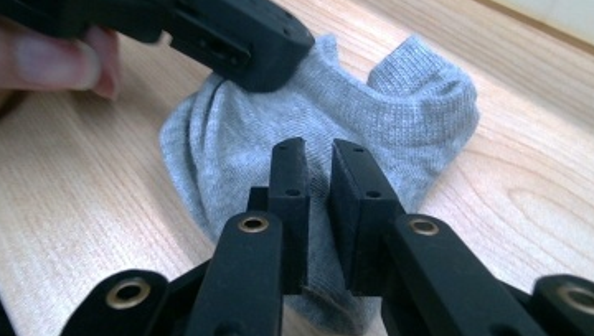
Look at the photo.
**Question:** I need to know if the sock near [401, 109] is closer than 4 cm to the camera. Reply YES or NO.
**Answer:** NO

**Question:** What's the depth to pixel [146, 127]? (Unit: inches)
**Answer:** Maybe 5 in.

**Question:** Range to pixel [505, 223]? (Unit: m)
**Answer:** Roughly 0.11 m.

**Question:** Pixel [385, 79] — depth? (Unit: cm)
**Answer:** About 10 cm from the camera.

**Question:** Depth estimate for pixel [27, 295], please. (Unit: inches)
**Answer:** Approximately 4 in.

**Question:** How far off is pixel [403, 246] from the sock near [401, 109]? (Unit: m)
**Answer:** approx 0.04 m

